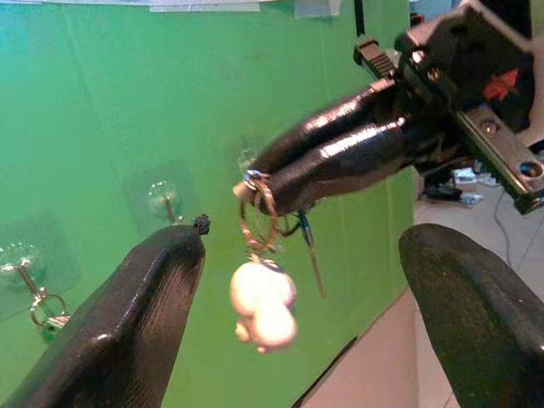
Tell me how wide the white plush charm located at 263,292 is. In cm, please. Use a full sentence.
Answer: The white plush charm located at 263,292 is approximately 2.5 centimetres in width.
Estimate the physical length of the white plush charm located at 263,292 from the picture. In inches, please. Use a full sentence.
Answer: The span of the white plush charm located at 263,292 along its longest direction is 1.4 inches.
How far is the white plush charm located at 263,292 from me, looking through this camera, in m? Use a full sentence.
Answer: From where the picture was taken, the white plush charm located at 263,292 is about 0.137 metres away.
